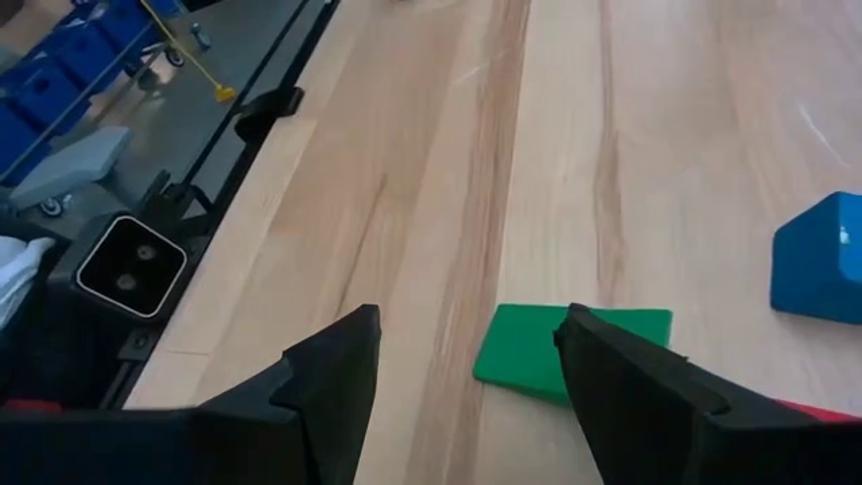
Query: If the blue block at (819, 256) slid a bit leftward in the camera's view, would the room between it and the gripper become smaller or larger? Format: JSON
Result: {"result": "smaller"}
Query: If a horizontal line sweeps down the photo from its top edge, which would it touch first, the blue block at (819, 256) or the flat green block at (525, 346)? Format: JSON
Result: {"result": "the blue block"}
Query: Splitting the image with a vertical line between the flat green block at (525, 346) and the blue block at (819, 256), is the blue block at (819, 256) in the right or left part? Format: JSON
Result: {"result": "right"}
